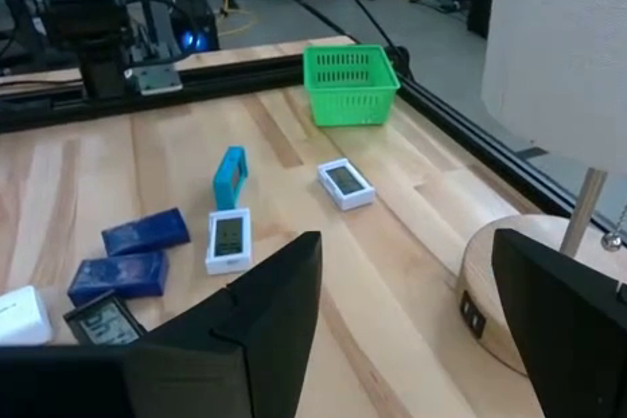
How far across, left or right, is the white block near 7,321 from the jaws, in cm?
Answer:
left 24.6
How far in front of the tool tip does the white block near 7,321 sit along the approach axis, ignoring sideways offset, in cm? Number only.
Answer:
13.0
